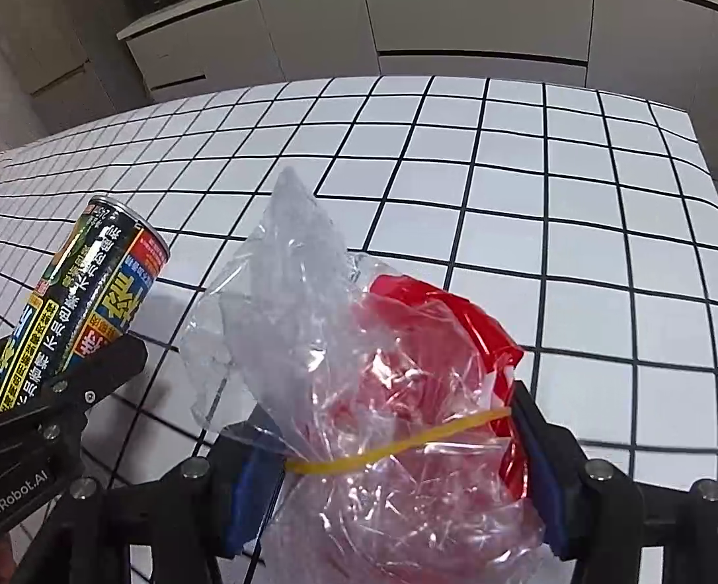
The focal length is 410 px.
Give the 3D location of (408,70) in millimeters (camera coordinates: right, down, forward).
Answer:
(174, -844, 1384)

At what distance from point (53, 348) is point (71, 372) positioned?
2.2 centimetres

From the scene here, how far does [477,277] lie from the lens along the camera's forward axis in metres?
0.189

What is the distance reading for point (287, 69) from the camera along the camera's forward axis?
1520 millimetres

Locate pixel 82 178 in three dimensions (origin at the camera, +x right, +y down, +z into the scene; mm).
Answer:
(-317, -124, 372)

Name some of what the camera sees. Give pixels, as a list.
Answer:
- clear plastic bag [371,422]

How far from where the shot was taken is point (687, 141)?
8.43 inches

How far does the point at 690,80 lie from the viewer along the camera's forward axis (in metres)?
0.930

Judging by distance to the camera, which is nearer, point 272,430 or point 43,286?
point 272,430

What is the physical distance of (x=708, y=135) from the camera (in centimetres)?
105.7

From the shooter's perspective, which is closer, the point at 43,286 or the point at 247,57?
the point at 43,286

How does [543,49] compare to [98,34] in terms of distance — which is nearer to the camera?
[543,49]

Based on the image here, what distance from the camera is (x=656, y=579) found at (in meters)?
0.094

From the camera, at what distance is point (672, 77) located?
0.963 m

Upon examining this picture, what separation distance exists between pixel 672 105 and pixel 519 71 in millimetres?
614

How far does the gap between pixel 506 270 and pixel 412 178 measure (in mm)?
86

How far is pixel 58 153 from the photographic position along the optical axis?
0.453 meters

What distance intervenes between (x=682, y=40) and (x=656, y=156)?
1.295m
